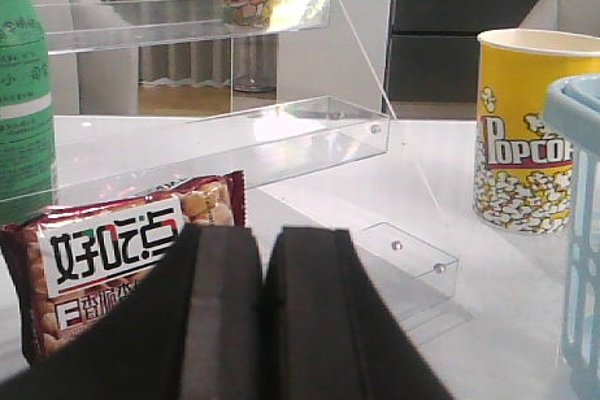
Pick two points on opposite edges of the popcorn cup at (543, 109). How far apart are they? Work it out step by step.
Physical size ≈ 19.7 cm
Edge pixels: (534, 231), (550, 32)
Size in pixels = √((550 − 534)² + (231 − 32)²) = 200 px
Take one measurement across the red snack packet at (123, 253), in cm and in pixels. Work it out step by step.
Physical size ≈ 13.7 cm
Edge pixels: (17, 294), (244, 208)
Size in pixels = √((244 − 17)² + (294 − 208)²) = 243 px
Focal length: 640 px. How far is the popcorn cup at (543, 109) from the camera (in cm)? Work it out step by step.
Depth = focal length × physical size / size in pixels = 640 × 19.7 / 200 = 63.0 cm
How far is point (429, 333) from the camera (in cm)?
45.5
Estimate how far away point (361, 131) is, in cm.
51.5
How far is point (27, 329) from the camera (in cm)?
32.3
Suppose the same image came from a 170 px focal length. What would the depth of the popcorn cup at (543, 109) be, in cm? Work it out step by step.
Depth = focal length × physical size / size in pixels = 170 × 19.7 / 200 = 16.7 cm
